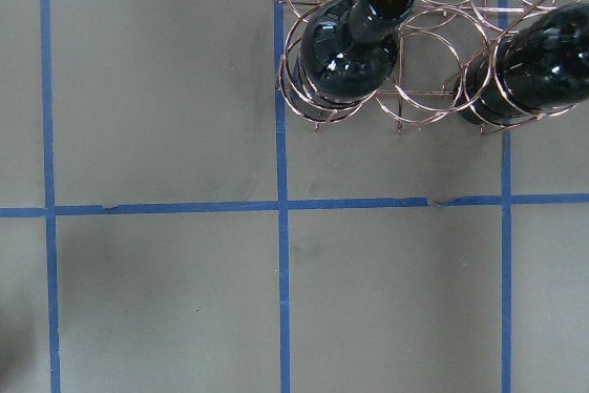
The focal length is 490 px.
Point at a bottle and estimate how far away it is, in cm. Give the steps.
Pixel: (348, 55)
Edges: (307, 26), (397, 53)
Size in pixels = √((397 − 307)² + (53 − 26)²) = 94 px
Real size ≈ 6.7 cm
Depth = focal length × real size / size in pixels = 490 × 6.7 / 94 = 34.9 cm
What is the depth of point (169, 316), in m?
0.516
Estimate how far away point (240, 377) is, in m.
0.519
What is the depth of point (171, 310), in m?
0.515
